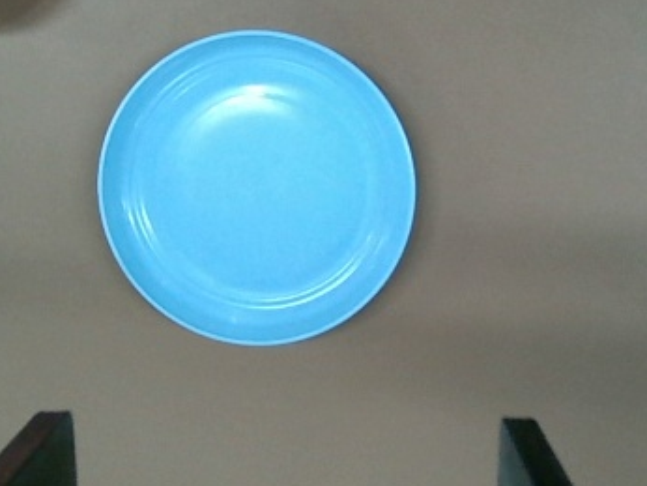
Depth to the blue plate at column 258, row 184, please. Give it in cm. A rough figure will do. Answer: 47 cm
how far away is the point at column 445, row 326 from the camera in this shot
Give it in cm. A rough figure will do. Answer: 49 cm
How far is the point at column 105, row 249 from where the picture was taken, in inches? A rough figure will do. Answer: 19 in
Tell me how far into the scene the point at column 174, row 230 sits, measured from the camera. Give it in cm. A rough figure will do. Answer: 48 cm
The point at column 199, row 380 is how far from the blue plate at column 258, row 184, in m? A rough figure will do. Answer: 0.14 m
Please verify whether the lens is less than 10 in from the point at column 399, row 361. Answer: no
